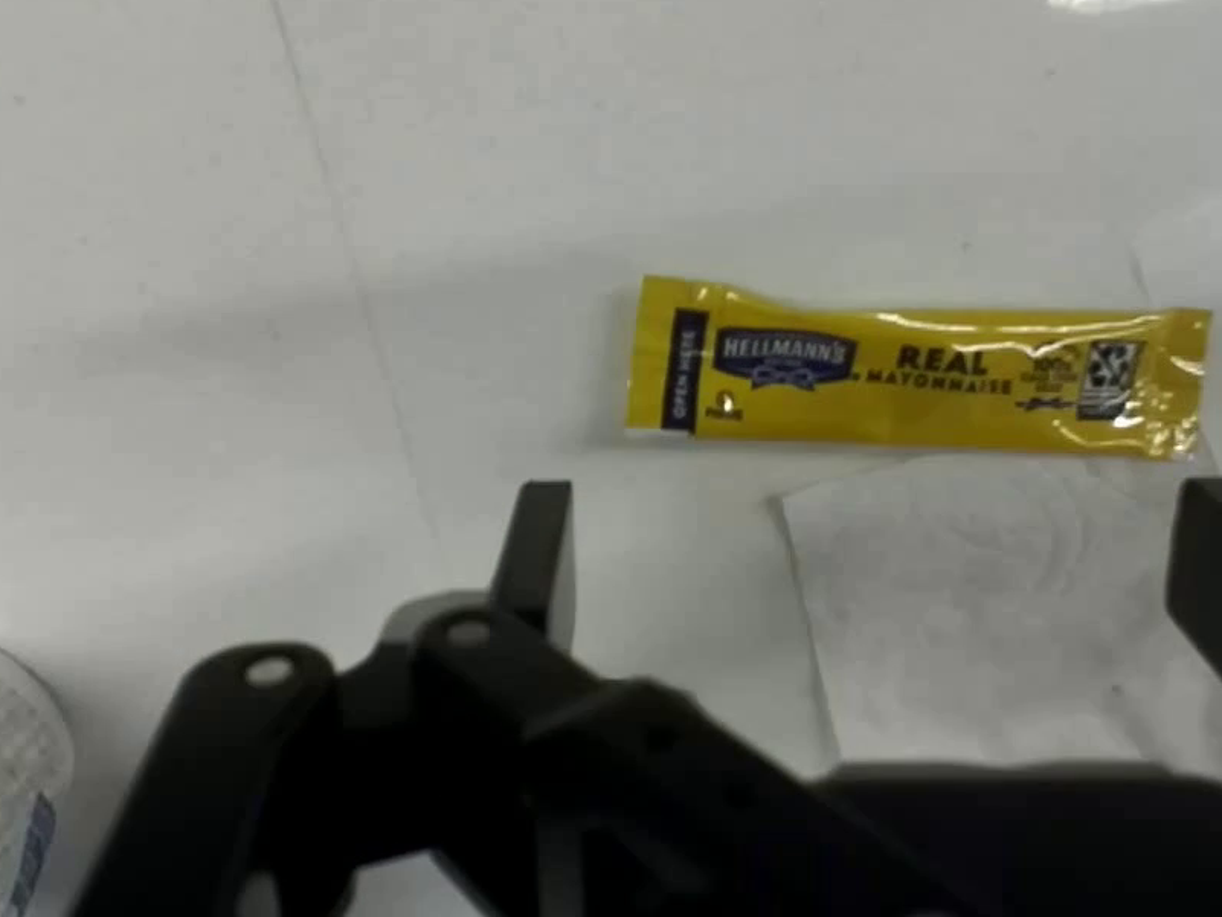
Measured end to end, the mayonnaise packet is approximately 10.9 cm.
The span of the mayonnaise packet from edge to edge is 2.6 cm.
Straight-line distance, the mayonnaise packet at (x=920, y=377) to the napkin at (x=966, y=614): 6.0 cm.
